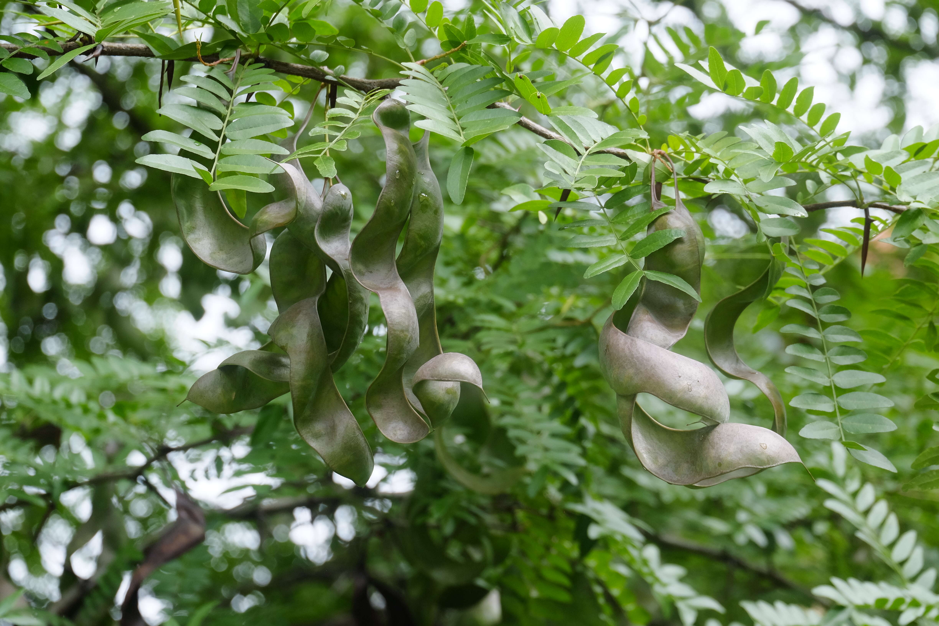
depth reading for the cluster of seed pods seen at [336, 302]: 22.9 inches
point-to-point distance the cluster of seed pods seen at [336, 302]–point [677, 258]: 7.9 inches
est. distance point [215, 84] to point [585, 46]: 9.1 inches
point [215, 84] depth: 22.8 inches
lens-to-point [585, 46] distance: 25.0 inches
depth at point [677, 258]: 22.4 inches
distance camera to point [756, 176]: 23.6 inches
